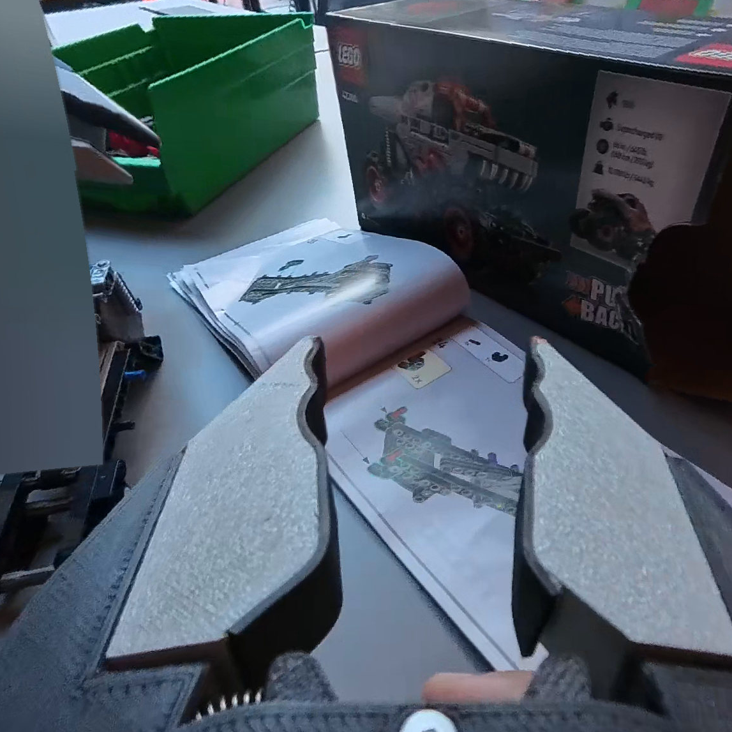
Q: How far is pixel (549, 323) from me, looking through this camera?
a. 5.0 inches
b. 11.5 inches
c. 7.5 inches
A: b.
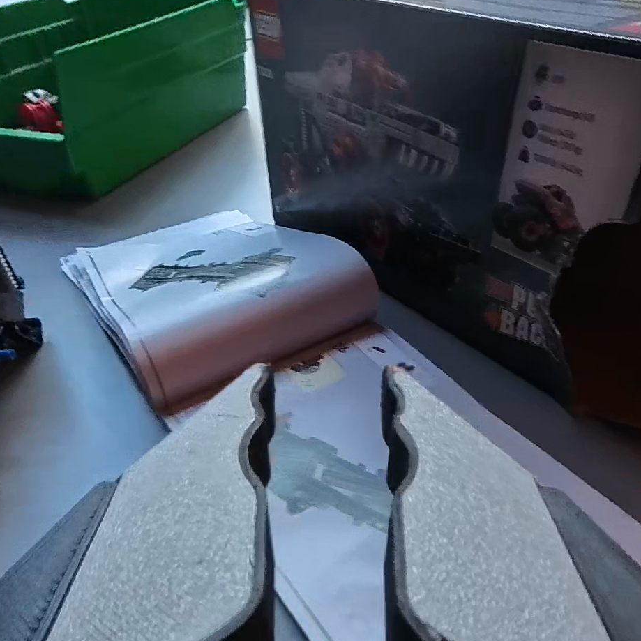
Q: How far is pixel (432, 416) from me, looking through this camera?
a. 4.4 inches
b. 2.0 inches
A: a.
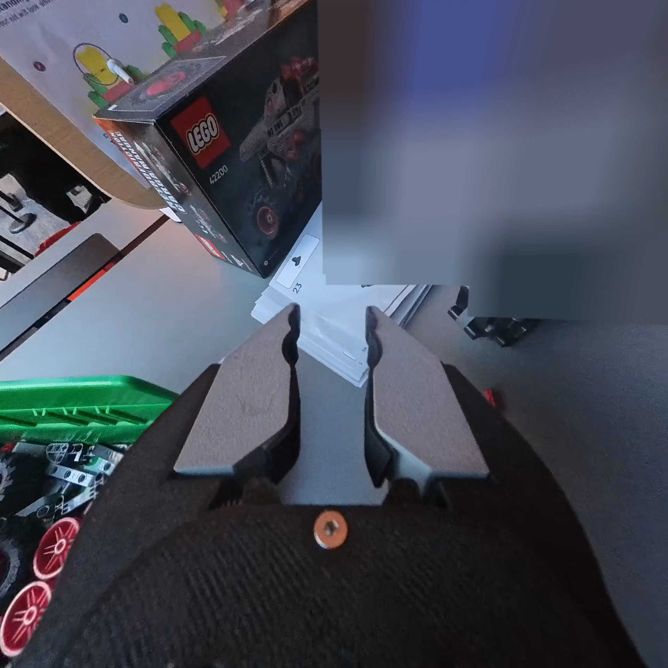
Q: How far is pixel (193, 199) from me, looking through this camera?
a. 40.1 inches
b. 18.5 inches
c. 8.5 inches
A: c.
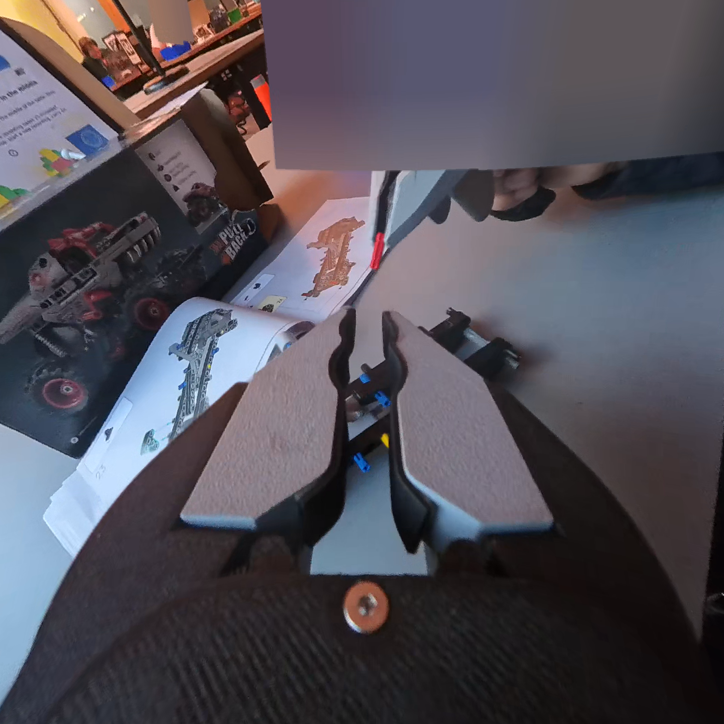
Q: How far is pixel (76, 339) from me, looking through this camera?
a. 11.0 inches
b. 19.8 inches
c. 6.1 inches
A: a.
